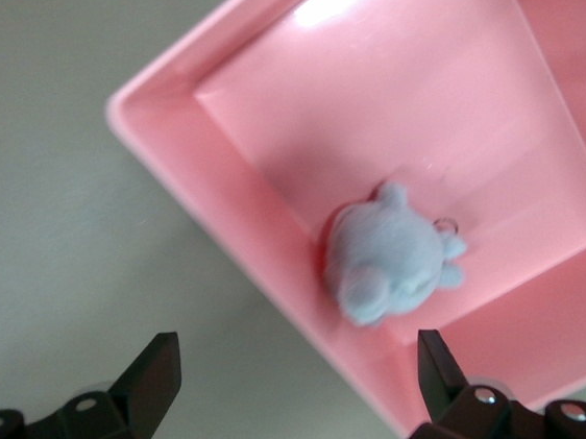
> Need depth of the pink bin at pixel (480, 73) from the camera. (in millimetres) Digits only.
286
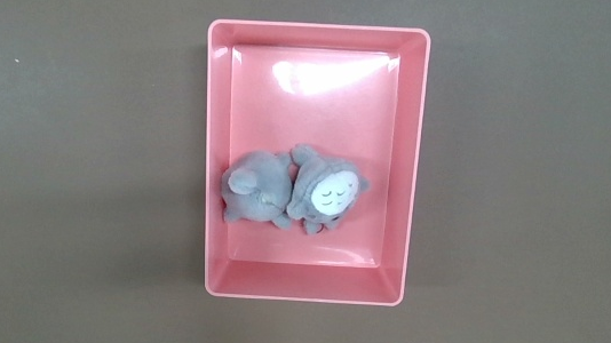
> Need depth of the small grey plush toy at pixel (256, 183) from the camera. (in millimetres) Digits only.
539
